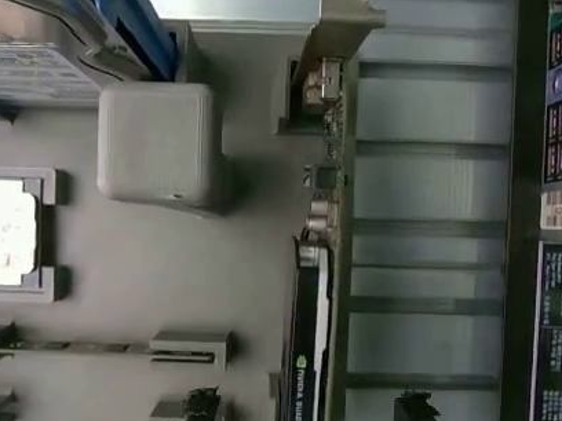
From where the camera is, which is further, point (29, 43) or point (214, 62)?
point (214, 62)

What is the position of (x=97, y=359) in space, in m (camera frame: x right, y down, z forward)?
(-0.092, 0.075, 0.267)

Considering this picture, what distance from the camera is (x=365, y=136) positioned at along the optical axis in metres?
0.280

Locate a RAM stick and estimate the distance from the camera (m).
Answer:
(73, 348), 0.252 m

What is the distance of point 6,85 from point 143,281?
0.354ft

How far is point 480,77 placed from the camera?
27.9 cm

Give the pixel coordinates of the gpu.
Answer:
(311, 339)

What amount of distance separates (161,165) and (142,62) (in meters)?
0.088

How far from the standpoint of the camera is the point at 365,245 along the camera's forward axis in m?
0.279

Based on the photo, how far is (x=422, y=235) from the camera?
10.96 inches

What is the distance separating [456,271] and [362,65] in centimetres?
11.6

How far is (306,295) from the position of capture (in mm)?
197

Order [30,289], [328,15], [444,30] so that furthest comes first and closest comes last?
1. [444,30]
2. [30,289]
3. [328,15]

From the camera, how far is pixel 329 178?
201mm

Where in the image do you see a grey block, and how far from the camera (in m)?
[160, 142], 0.131 m

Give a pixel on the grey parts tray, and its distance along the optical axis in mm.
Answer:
(252,267), 272 mm

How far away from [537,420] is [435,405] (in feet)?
0.159

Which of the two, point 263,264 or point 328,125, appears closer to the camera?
point 328,125

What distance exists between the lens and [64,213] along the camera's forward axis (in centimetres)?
27.0

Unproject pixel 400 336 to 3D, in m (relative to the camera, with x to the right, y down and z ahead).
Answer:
(0.062, 0.065, 0.278)

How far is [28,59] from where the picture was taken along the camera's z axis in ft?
0.615
